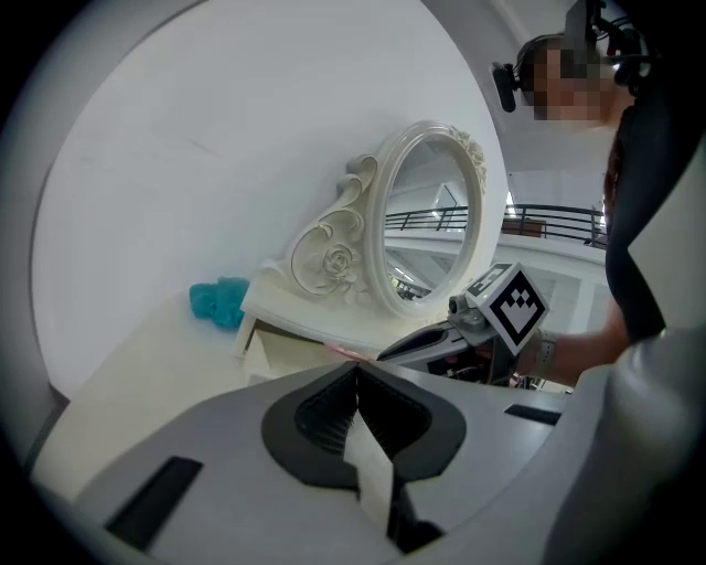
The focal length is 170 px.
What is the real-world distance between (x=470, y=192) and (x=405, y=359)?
0.732 meters

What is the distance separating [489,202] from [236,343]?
3.120 ft

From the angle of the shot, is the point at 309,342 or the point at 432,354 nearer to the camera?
the point at 432,354

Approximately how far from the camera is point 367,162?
300 millimetres

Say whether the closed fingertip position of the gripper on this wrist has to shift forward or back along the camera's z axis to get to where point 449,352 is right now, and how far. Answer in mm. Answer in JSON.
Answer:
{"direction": "forward", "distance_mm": 32}

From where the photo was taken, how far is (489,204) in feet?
1.917

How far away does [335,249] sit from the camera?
0.311 meters

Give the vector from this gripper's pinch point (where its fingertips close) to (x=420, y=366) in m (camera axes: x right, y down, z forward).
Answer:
(0.058, 0.033, 0.041)

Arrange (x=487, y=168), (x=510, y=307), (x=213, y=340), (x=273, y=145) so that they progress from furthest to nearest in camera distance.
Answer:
(x=487, y=168) > (x=273, y=145) > (x=213, y=340) > (x=510, y=307)

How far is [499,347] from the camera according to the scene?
11.8cm

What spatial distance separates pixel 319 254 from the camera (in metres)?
0.311

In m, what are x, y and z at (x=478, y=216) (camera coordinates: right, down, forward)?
(0.503, -0.262, 0.567)

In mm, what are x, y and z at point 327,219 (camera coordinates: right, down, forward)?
(-52, -118, 303)

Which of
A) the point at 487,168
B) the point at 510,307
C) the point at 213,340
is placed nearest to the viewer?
the point at 510,307

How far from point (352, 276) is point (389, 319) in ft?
0.578

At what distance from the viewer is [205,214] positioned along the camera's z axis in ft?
0.748

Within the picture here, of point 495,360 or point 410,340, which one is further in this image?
point 410,340

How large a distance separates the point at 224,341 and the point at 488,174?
38.07 inches

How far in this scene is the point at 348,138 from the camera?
0.312 m

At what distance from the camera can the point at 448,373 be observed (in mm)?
145

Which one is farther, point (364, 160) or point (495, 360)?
point (364, 160)

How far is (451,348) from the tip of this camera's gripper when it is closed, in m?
0.095

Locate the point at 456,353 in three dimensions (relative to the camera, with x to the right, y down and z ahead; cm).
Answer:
(9.7, 7.0, 13.9)

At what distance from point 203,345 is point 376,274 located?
0.344 meters

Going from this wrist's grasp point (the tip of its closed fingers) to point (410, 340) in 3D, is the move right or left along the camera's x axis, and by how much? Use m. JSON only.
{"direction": "right", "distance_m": 0.067}

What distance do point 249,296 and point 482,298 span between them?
25.6cm

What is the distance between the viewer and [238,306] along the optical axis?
0.229 m
